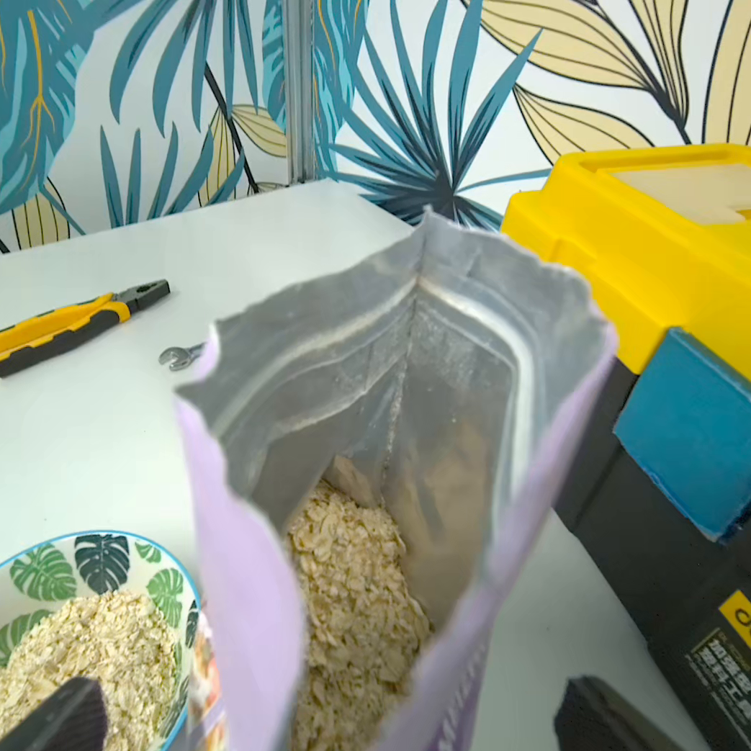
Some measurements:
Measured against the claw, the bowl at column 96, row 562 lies left.
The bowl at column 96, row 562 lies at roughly twenty-five centimetres from the camera.
